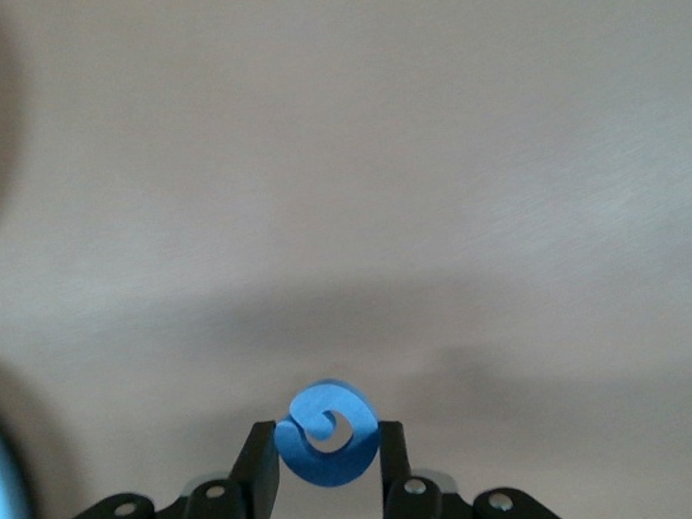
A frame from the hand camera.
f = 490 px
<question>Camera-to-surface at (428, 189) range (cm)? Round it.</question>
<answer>21 cm or so.</answer>
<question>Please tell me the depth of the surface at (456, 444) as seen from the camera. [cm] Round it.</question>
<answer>Somewhere near 21 cm.</answer>
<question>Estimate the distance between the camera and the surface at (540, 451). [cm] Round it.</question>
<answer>About 20 cm from the camera.</answer>
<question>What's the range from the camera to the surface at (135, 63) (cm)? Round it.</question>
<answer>Close to 24 cm.</answer>
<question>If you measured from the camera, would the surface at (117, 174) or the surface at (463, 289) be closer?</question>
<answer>Should be the surface at (463, 289).</answer>
